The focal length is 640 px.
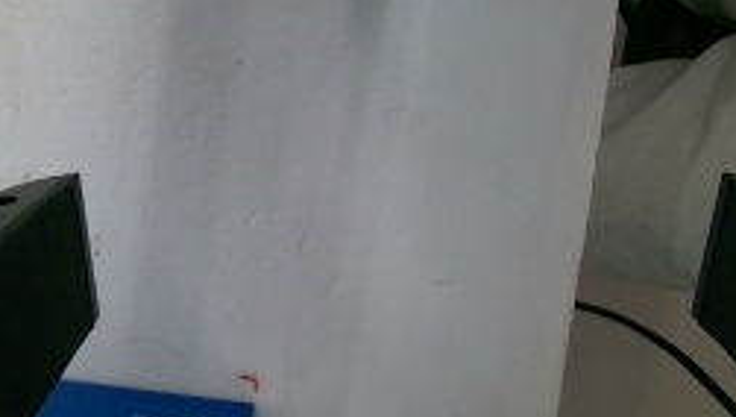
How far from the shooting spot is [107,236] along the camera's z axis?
288 mm

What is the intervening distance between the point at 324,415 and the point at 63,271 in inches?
9.22

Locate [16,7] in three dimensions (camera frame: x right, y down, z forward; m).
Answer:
(-0.156, -0.089, 0.269)

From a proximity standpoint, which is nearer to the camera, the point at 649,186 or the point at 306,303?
the point at 306,303

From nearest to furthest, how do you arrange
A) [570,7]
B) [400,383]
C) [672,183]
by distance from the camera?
1. [570,7]
2. [400,383]
3. [672,183]

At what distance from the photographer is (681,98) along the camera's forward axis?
0.420 meters

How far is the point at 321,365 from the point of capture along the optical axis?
30.1 cm

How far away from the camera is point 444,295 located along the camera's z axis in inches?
11.69

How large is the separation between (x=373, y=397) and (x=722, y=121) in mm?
283

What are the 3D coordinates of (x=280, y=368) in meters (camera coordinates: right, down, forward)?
(-0.042, 0.075, 0.300)

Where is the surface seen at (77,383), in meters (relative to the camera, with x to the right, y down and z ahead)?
(-0.137, 0.082, 0.296)

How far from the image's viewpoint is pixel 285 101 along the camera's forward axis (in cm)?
27.9

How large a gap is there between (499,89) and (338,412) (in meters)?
0.167

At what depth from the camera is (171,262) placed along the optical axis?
290 mm

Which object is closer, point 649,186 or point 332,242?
point 332,242

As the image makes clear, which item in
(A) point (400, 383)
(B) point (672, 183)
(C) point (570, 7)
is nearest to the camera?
(C) point (570, 7)

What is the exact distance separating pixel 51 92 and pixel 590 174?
0.244 metres

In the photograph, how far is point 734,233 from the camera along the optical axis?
95 mm

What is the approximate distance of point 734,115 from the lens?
40.8 cm

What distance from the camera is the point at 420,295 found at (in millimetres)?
297

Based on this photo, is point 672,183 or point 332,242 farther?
point 672,183

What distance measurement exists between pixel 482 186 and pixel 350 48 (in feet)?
0.279

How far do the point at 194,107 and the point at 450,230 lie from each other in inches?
5.01
